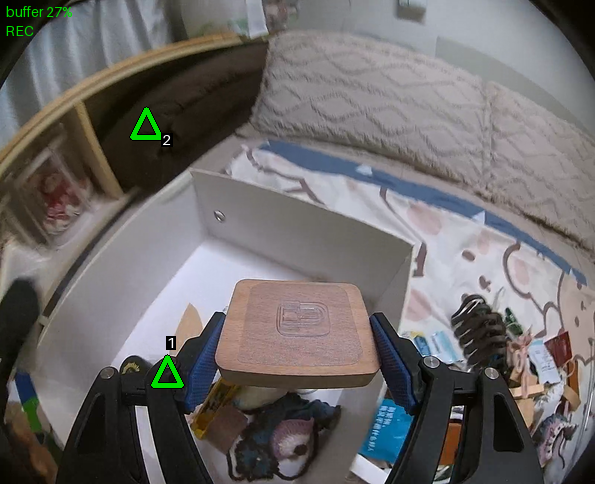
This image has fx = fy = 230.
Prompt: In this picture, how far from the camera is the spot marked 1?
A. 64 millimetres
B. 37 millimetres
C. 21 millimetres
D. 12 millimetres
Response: A

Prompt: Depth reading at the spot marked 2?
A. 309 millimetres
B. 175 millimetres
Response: A

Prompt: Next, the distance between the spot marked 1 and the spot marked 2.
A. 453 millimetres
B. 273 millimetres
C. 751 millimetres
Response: A

